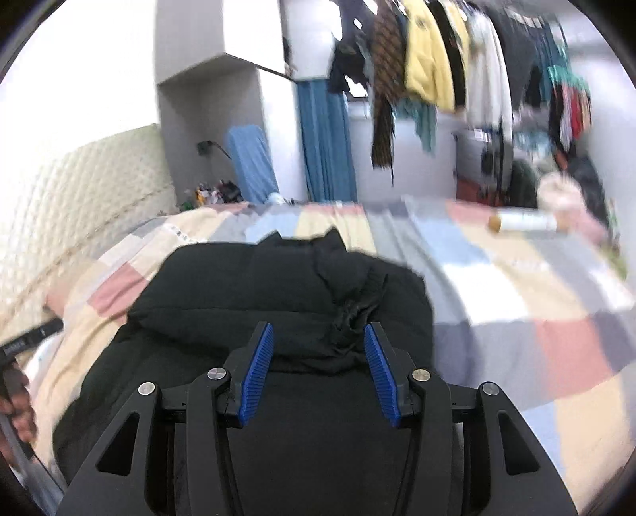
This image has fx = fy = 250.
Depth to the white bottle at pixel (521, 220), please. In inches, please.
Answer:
21.7 inches
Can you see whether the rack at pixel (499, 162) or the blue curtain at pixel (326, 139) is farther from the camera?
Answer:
the blue curtain
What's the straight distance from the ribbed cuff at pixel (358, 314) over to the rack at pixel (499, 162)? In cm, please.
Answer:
171.8 centimetres
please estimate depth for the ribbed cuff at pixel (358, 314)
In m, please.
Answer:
0.284 metres
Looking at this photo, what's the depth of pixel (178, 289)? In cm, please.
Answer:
32.5 centimetres
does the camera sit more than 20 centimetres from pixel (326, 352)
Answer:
yes
